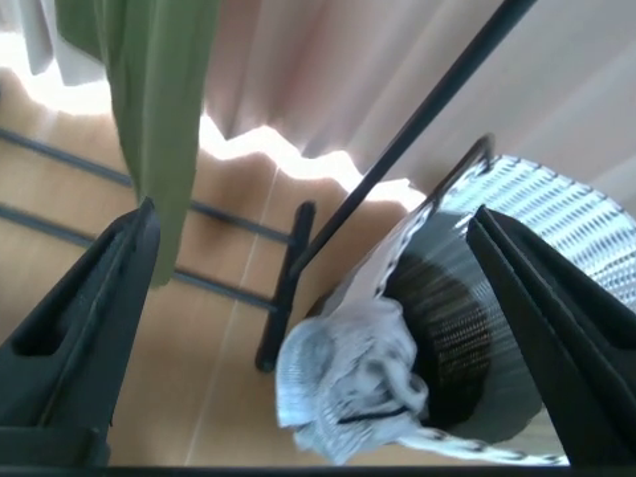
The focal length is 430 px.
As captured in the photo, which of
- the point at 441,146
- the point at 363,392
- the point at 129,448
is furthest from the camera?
the point at 441,146

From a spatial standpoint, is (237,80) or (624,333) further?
(237,80)

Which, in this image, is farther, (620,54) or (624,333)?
(620,54)

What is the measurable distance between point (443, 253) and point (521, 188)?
7.25 inches

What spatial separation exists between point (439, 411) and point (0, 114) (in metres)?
1.003

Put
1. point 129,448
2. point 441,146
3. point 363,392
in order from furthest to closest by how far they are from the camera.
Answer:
1. point 441,146
2. point 129,448
3. point 363,392

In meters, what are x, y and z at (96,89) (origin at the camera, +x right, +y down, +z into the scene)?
(-0.460, -0.310, 0.856)

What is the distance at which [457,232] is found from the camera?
79.1 cm

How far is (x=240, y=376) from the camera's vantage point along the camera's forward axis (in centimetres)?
78.3

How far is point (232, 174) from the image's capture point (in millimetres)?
903

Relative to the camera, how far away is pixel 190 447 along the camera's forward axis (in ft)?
2.333

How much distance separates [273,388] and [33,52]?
0.799m

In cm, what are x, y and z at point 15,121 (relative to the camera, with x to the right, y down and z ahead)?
(-57.9, -22.5, 77.4)

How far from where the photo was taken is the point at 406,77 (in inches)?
31.06

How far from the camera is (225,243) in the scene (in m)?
0.852

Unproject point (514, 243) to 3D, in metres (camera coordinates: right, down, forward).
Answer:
(0.068, 0.002, 0.155)

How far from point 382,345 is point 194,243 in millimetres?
542

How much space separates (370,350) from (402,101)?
1.938 ft

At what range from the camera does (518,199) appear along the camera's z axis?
73.8 centimetres

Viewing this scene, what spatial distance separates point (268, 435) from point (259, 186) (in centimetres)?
49.1

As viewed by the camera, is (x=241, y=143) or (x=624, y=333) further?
(x=241, y=143)

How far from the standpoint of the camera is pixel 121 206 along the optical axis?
0.797 metres

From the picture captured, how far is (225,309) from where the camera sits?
32.15 inches
